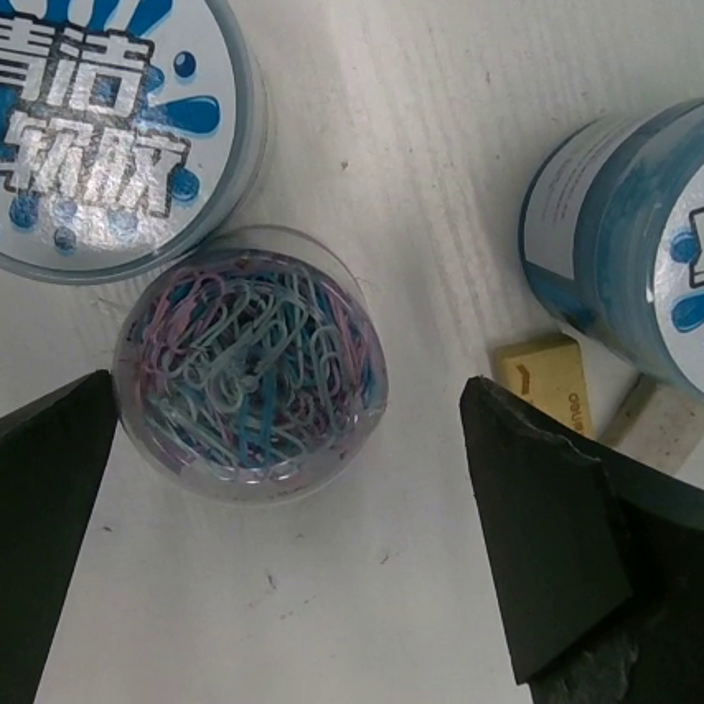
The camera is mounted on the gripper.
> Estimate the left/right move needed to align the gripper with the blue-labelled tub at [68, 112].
36 mm left.
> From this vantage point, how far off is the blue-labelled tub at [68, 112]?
109 mm.
